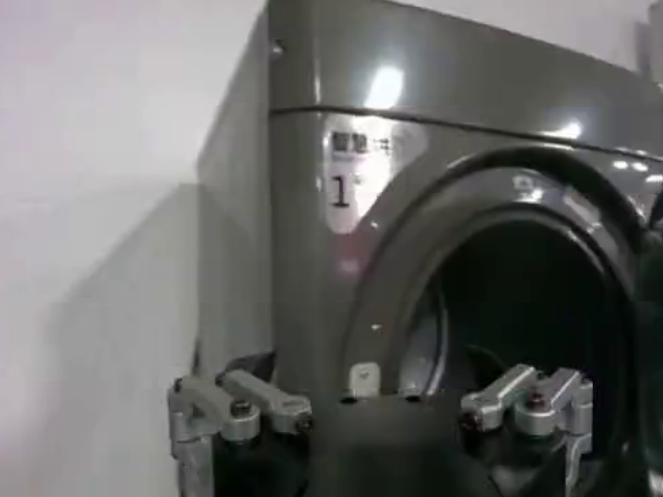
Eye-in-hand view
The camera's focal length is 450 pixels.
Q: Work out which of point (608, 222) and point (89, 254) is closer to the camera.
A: point (608, 222)
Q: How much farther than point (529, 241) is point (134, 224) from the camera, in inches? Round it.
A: 19
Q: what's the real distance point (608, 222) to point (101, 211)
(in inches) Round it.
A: 41
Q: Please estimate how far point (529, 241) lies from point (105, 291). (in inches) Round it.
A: 36
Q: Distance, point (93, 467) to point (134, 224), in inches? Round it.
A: 22
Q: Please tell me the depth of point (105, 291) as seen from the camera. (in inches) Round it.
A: 41
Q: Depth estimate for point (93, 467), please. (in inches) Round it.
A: 39
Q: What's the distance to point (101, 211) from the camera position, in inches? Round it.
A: 42
